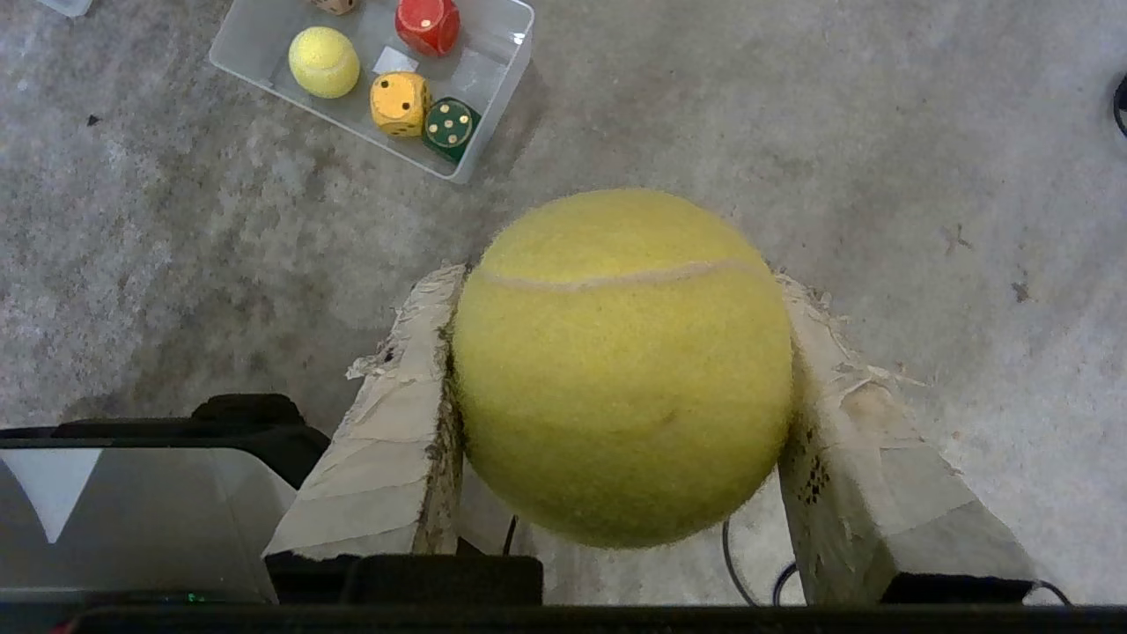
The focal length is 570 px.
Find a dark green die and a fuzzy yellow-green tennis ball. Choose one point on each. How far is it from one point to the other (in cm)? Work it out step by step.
Dark green die: pixel (452, 117), depth ≈ 54.2 cm
Fuzzy yellow-green tennis ball: pixel (322, 54), depth ≈ 53.9 cm
Offset in the image plane ≈ 13.8 cm
Depth offset = 54.2 - 53.9 = 0.3 cm
Total distance = √(offset in the image plane² + depth offset²) = √(13.8² + 0.3²) = 13.8 cm
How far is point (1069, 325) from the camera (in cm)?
57.7
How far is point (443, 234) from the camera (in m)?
0.596
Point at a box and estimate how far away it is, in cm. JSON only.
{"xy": [475, 76], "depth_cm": 59.0}
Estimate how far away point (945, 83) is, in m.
0.576
